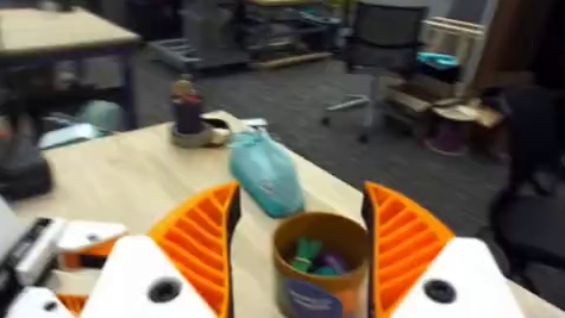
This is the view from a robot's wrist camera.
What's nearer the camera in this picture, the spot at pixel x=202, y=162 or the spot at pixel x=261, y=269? spot at pixel x=261, y=269
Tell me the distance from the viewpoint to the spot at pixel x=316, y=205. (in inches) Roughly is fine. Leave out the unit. 33
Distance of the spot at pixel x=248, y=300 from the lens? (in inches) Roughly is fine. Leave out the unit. 25
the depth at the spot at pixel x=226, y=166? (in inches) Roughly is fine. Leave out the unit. 38
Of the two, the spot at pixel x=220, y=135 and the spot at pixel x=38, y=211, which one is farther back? spot at pixel x=220, y=135
